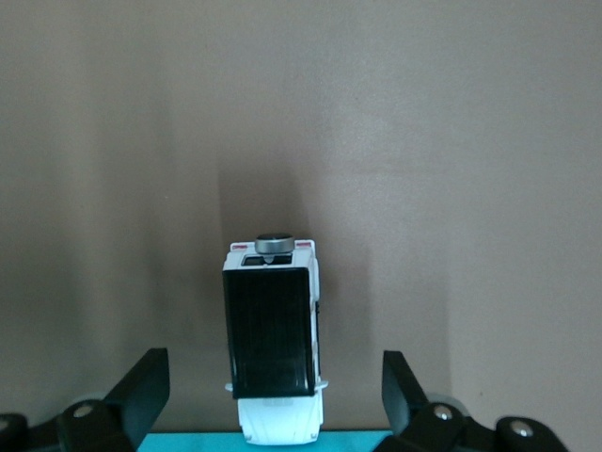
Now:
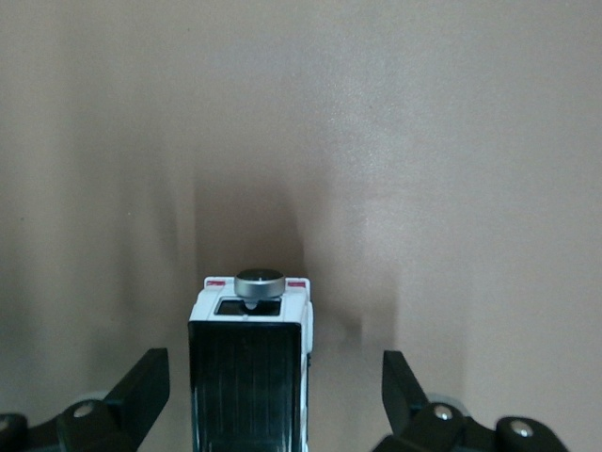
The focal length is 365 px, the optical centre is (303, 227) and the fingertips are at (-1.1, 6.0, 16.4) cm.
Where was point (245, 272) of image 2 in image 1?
[262, 235]
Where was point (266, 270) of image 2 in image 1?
[279, 233]
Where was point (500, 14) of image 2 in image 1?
[459, 16]
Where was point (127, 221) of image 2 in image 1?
[164, 203]
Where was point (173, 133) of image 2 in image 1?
[198, 130]
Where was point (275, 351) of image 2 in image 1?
[289, 290]
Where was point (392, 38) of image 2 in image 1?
[371, 41]
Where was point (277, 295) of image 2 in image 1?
[289, 250]
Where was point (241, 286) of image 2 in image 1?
[260, 245]
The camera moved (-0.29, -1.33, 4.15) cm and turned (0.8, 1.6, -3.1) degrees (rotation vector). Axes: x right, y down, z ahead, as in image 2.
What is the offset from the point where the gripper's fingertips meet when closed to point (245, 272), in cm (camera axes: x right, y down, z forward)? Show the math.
In image 1: (262, 235)
Lens distortion: small
Corrected for the turn = (262, 235) rotated by (-0.8, -1.6, 3.1) degrees = (251, 238)
Parallax in y = 238 - 272 = -34 px
Pixels from centre = 238 - 227 = 11 px
Depth = (focal length · move down - pixels from centre · move ahead) / parallax = (365 · (-1.33) - 11 · 4.15) / (-34) = (-485.45 - 45.65) / (-34) = -531.1 / (-34) = 15.6 cm
Right of the camera = (x - centre x) · depth / focal length = (245 - 303) · 15.6 / 365 = -2.5 cm
Down from the camera = (y - centre y) · depth / focal length = (272 - 227) · 15.6 / 365 = 1.9 cm
Offset = (right, down, depth) - fingertips = (-2.5, 1.9, 15.6) - (-1.1, 6.0, 16.4) = (-1.4, -4.1, -0.8) cm
If I closed now, would that point be between the fingertips? no
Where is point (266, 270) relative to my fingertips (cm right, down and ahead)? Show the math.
In image 1: (279, 233)
Lens distortion: small
Corrected for the turn = (279, 233) rotated by (-0.8, -1.6, 3.1) degrees = (268, 237)
Parallax in y = 237 - 270 = -33 px
Pixels from centre = 237 - 227 = 10 px
Depth = (focal length · move down - pixels from centre · move ahead) / parallax = (365 · (-1.33) - 10 · 4.15) / (-33) = (-485.45 - 41.5) / (-33) = -526.95 / (-33) = 16.0 cm
Right of the camera = (x - centre x) · depth / focal length = (266 - 303) · 16.0 / 365 = -1.6 cm
Down from the camera = (y - centre y) · depth / focal length = (270 - 227) · 16.0 / 365 = 1.9 cm
Offset = (right, down, depth) - fingertips = (-1.6, 1.9, 16.0) - (-1.1, 6.0, 16.4) = (-0.5, -4.1, -0.4) cm
If I closed now, would that point be between the fingertips? no
